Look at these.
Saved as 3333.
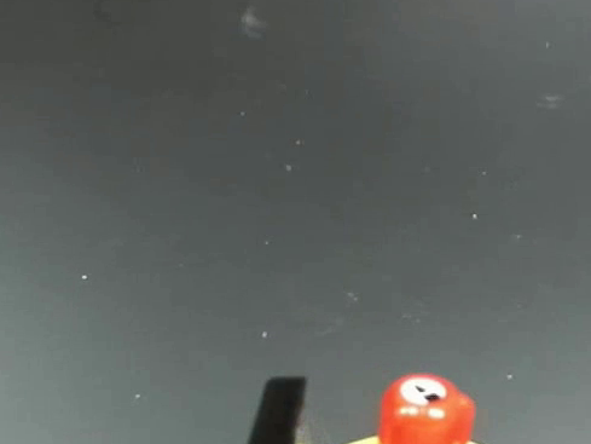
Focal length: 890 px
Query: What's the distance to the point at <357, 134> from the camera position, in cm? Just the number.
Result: 36
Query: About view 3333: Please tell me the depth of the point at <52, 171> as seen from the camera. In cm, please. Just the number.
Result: 34
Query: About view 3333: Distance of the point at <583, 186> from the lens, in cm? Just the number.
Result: 35
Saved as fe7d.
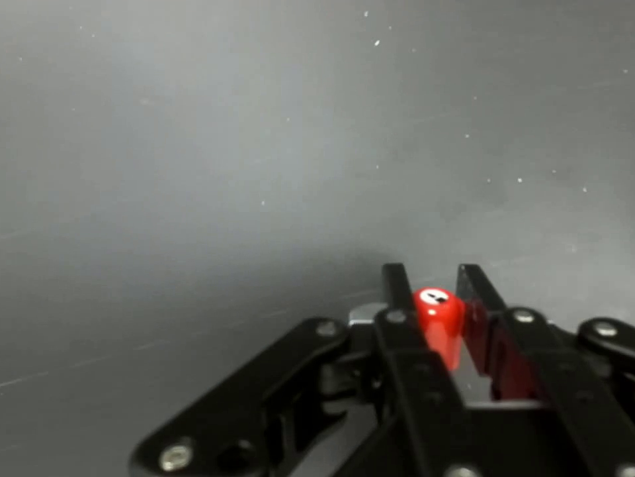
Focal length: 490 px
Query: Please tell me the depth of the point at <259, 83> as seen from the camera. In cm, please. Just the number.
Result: 21
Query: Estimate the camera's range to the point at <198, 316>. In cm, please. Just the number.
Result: 22
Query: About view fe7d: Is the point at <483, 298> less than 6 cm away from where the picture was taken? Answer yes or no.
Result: No
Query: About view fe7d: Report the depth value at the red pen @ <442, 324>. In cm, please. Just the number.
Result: 16
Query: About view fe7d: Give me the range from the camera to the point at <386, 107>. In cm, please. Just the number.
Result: 21
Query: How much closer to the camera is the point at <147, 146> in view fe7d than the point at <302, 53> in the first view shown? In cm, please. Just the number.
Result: 16
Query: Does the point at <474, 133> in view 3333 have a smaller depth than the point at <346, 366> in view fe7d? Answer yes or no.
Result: No
